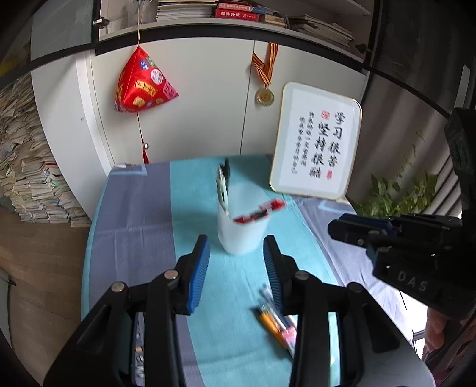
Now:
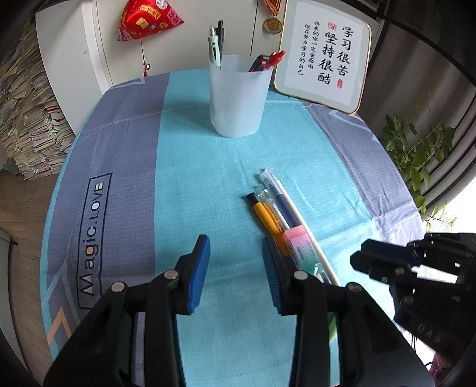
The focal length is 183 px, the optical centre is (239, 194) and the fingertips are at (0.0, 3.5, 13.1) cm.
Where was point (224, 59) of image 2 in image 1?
[230, 194]
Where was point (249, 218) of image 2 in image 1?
[257, 325]
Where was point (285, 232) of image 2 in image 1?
[282, 332]
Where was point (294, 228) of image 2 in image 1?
[288, 328]
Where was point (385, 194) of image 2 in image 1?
[363, 278]
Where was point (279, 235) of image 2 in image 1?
[278, 333]
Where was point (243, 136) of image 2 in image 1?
[247, 253]
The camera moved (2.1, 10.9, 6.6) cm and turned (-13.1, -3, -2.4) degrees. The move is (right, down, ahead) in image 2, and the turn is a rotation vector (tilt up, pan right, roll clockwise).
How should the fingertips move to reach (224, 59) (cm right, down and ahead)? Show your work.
In image 1: (230, 194)
Lens distortion: too large to triangulate
Depth by eye: about 18.6 cm
Right of the camera: about -1.9 cm
Down from the camera: about -17.2 cm
From the fingertips = (right, down, depth) - fingertips = (-1.9, -17.2, 18.6) - (0.0, 3.5, 13.1) = (-1.9, -20.7, 5.5) cm
If I closed now, would that point be between the fingertips? no
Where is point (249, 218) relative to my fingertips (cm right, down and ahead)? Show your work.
In image 1: (257, 325)
Lens distortion: too large to triangulate
Depth by eye: about 17.9 cm
Right of the camera = (x - centre x) * depth / focal length = (249 - 239) * 17.9 / 183 = 1.0 cm
Down from the camera = (y - centre y) * depth / focal length = (218 - 194) * 17.9 / 183 = 2.3 cm
From the fingertips = (right, down, depth) - fingertips = (1.0, 2.3, 17.9) - (0.0, 3.5, 13.1) = (1.0, -1.2, 4.8) cm
If I closed now, would that point be between the fingertips? no
